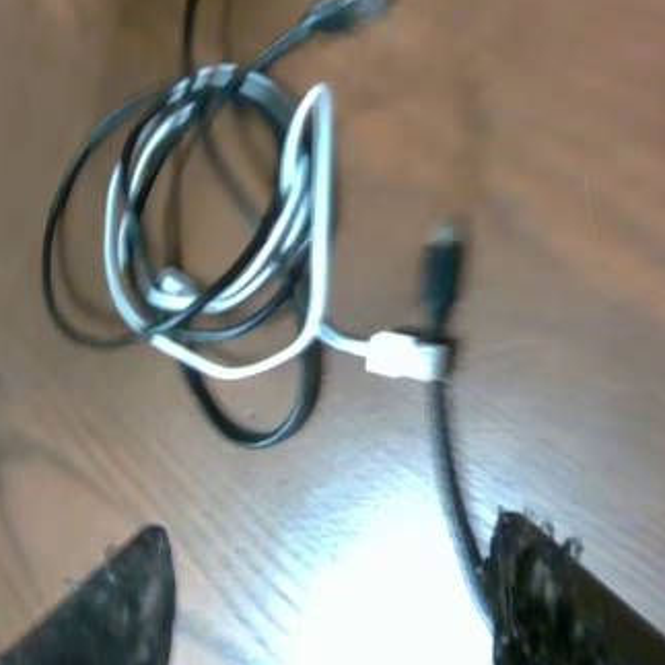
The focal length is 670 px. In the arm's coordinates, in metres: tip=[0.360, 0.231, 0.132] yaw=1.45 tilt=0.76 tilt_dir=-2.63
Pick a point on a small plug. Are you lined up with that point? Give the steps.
Small plug: at (342, 17)
Spot straight below the gripper: (524, 515)
Error right in the image ≈ -0.058 m
Error up in the image ≈ 0.184 m
Image right, in the arm's axes = (cos(yaw), sin(yaw)) = (cos(1.45), sin(1.45)) = (0.121, 0.993)
Image up, in the arm's axes = (-sin(yaw), cos(yaw)) = (-0.993, 0.121)
Move = error right × image right + error up × image up = -0.058 × (0.121, 0.993) + 0.184 × (-0.993, 0.121) = (-0.190, -0.035) m
New position = tip + move = (0.360, 0.231) + (-0.190, -0.035) = (0.170, 0.196) m
Length of the move = √((-0.190)² + (-0.035)²) = 0.193 m
Lined up (within 0.02 m)? 0.193 ≥ 0.02, so no
